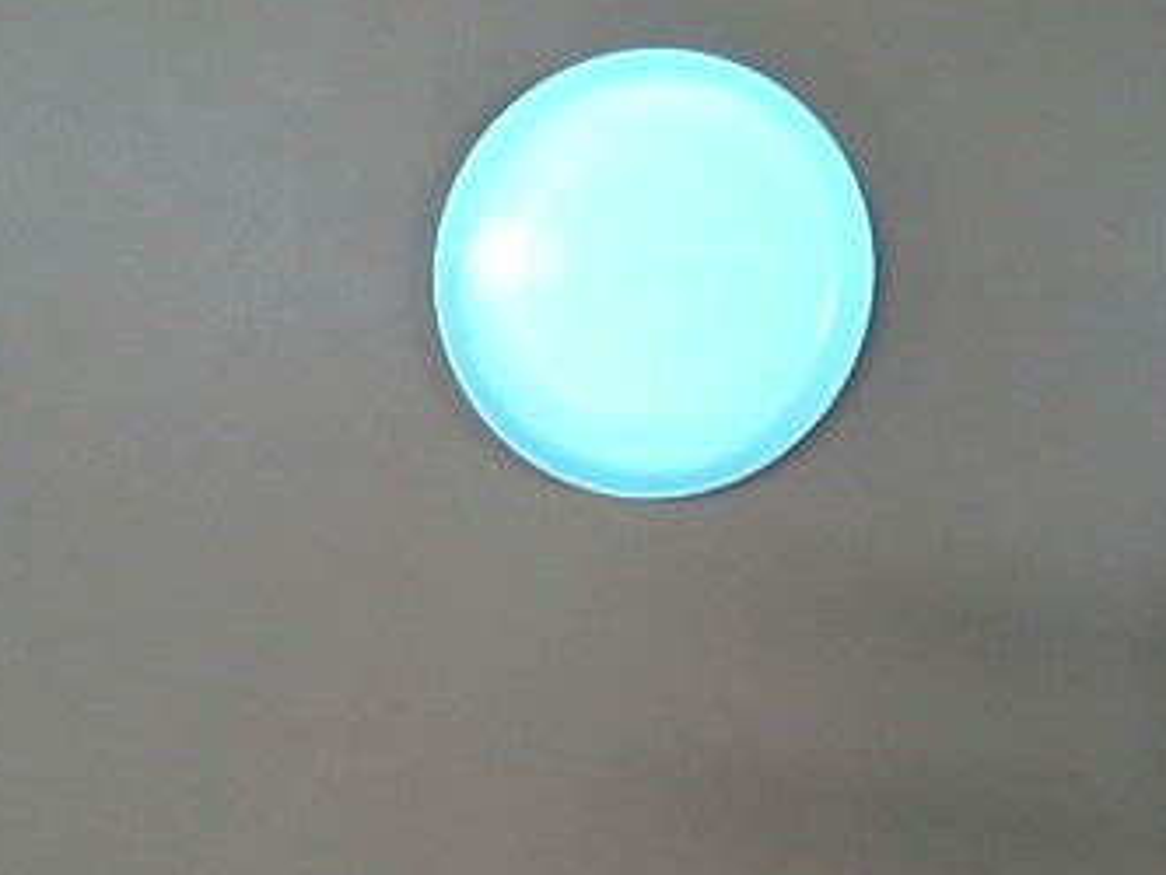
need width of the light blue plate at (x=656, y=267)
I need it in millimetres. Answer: Something like 186 mm.
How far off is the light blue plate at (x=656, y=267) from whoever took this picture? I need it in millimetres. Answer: Somewhere near 585 mm.
